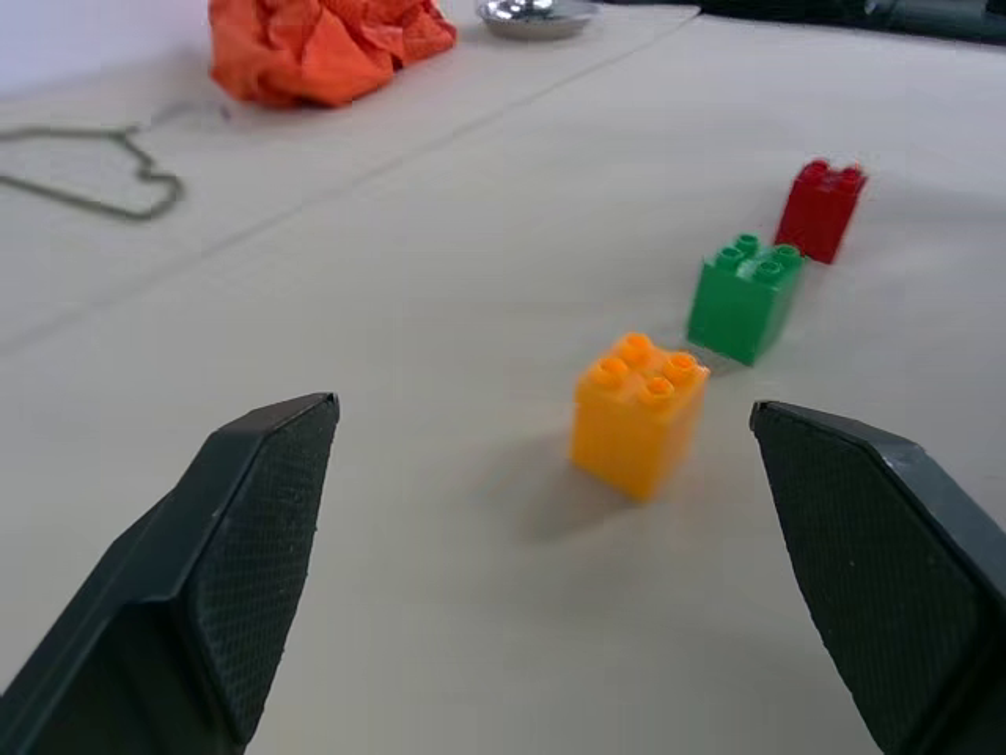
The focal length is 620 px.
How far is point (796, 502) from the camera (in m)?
0.09
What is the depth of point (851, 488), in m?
0.07
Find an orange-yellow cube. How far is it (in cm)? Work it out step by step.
Pixel: (640, 394)
Edge pixels: (605, 481), (660, 349)
Size in the image = √((660 - 605)² + (481 - 349)²) = 143 px
True size ≈ 4.7 cm
Depth = focal length × true size / size in the image = 620 × 4.7 / 143 = 20.4 cm
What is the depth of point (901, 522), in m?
0.07
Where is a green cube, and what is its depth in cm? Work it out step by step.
Pixel: (745, 291)
Edge pixels: (727, 354), (759, 242)
Size in the image = √((759 - 727)² + (354 - 242)²) = 116 px
True size ≈ 4.7 cm
Depth = focal length × true size / size in the image = 620 × 4.7 / 116 = 25.1 cm
